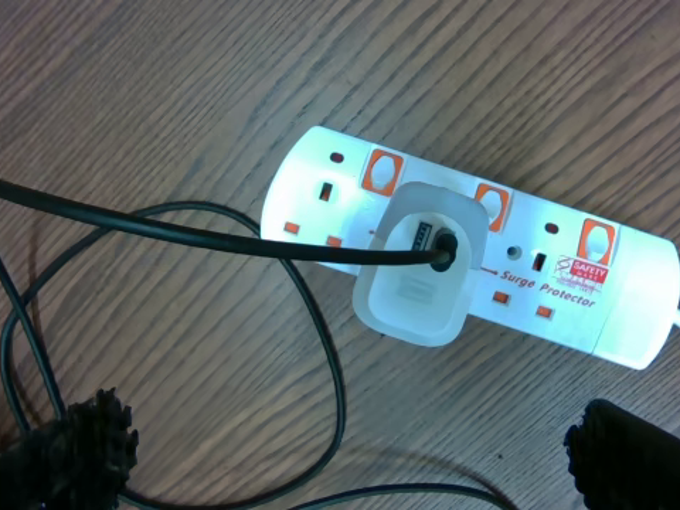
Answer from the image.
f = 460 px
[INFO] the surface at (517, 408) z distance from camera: 25.1cm
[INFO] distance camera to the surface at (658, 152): 22.7cm
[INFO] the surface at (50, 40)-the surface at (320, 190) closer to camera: the surface at (320, 190)
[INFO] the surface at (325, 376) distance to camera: 26.1cm
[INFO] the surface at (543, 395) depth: 24.9cm
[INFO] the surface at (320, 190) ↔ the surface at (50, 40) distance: 17.6cm
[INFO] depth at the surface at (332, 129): 24.4cm
